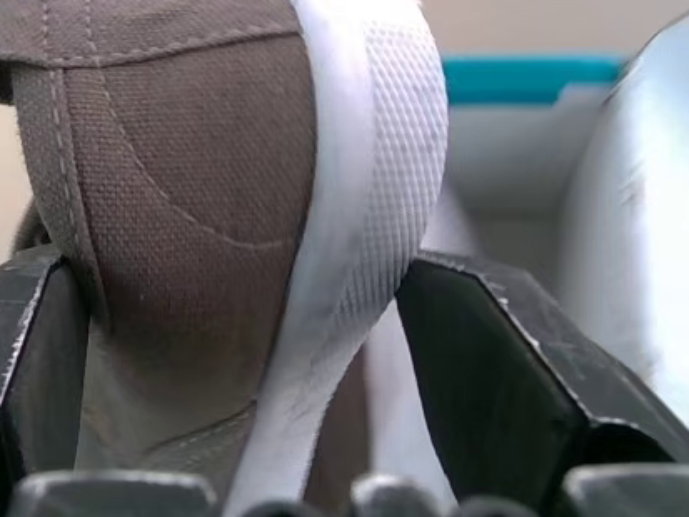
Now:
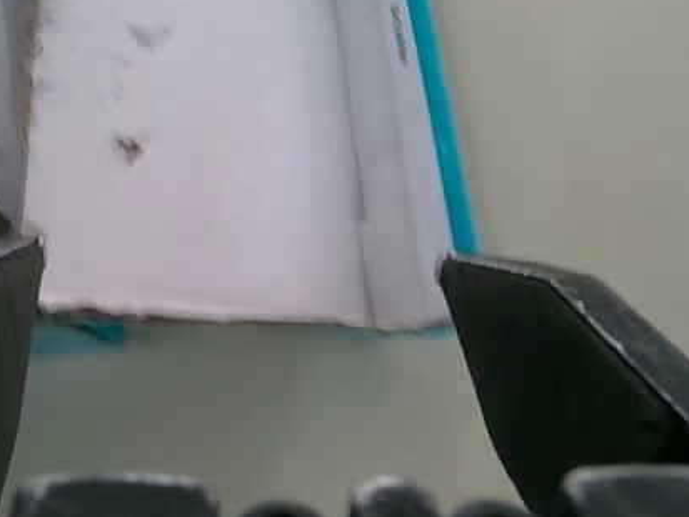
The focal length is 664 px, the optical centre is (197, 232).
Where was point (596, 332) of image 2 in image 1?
on the gripper
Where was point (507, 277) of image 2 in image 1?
on the gripper
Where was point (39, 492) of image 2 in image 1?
on the gripper
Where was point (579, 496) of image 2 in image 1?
on the gripper
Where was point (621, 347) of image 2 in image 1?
on the gripper
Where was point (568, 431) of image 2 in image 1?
on the gripper
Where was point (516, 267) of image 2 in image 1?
on the gripper
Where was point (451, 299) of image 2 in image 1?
on the gripper
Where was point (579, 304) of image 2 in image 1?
on the gripper
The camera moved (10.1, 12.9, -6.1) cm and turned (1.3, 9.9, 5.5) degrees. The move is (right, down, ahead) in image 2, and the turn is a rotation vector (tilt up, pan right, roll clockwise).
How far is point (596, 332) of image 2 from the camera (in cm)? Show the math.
In image 1: it moves with the camera, so can't triangulate
Depth ≈ 6.8 cm
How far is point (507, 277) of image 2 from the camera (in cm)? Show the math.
In image 1: it moves with the camera, so can't triangulate
Depth ≈ 8.3 cm
